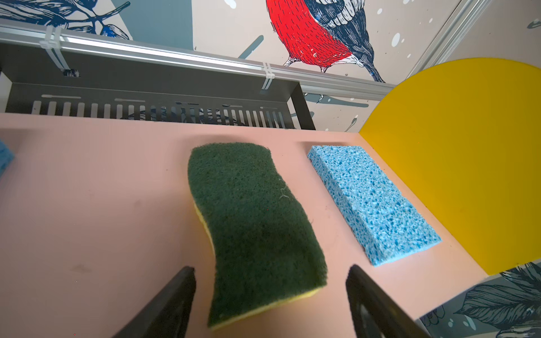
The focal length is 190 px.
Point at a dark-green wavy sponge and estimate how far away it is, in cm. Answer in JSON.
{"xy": [252, 219], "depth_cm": 11.5}
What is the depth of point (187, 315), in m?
0.09
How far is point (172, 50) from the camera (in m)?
0.28
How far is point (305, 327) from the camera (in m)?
0.11
